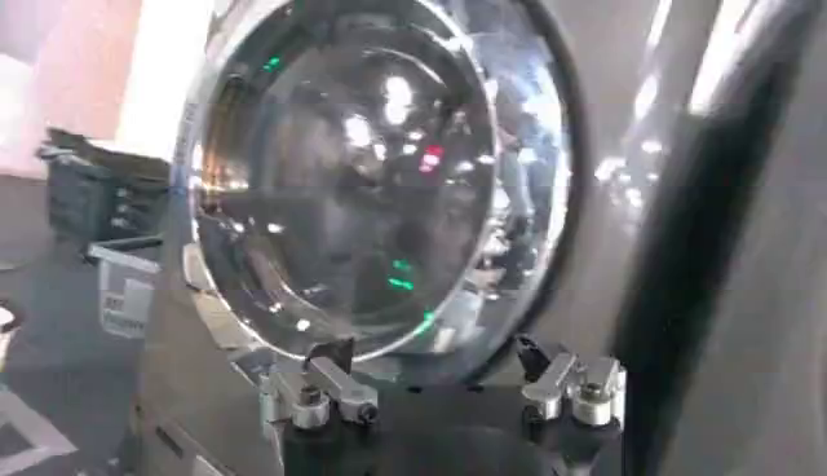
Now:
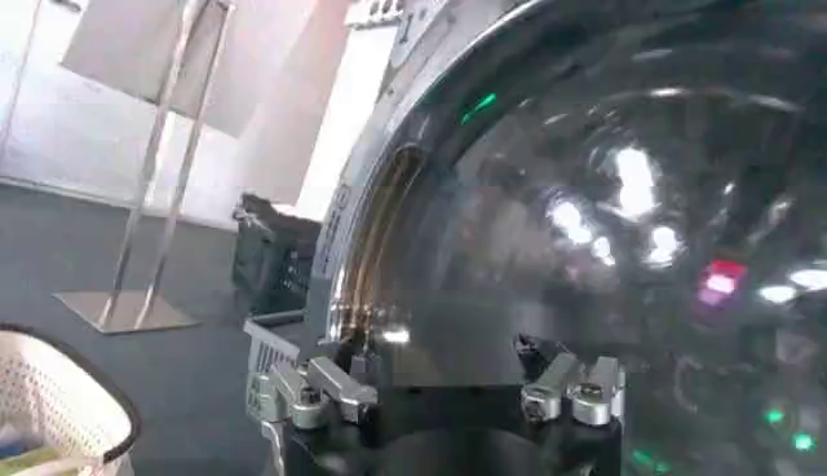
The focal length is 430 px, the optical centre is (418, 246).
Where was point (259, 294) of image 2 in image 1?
[90, 233]
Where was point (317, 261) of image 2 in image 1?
[176, 158]
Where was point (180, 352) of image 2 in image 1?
[9, 292]
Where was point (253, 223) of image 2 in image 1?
[71, 160]
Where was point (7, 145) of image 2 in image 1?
out of view
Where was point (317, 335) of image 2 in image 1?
[182, 208]
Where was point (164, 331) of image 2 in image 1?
out of view
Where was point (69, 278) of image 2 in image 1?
out of view
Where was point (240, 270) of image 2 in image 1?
[60, 213]
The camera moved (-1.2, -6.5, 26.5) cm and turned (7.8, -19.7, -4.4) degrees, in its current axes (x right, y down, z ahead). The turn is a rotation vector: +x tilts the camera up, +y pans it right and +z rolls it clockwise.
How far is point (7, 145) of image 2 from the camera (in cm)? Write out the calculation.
Match in image 1: out of view, so can't triangulate
Depth ~ 238.6 cm
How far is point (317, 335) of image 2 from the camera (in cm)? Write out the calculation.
Match in image 1: (182, 208)
Lens distortion: small
Without the rotation = (182, 208) rotated by (-7.8, 19.7, 4.4) degrees = (351, 257)
Disparity in y = 257 - 335 = -78 px
Pixels from centre = 257 - 246 = 11 px
Depth = (focal length * move down - pixels from centre * move ahead) / disparity = (430 * (-6.5) - 11 * 26.5) / (-78) = (-2795 - 291.5) / (-78) = -3086.5 / (-78) = 39.6 cm
